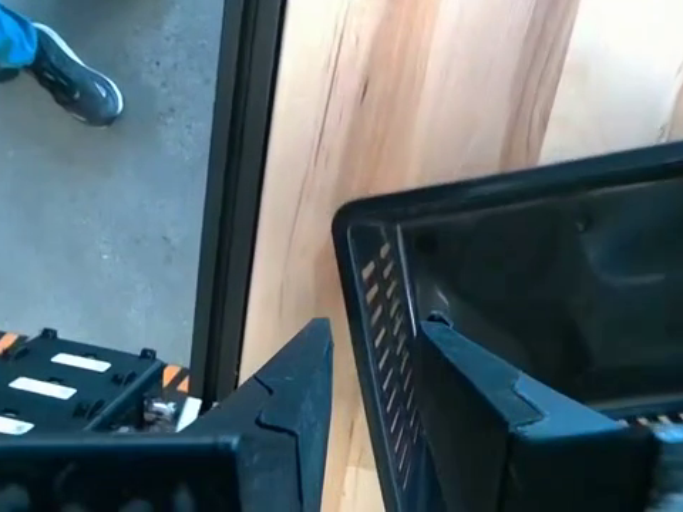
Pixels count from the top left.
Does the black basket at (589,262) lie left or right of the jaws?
Right, no doubt.
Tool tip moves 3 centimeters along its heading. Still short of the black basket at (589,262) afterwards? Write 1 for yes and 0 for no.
1
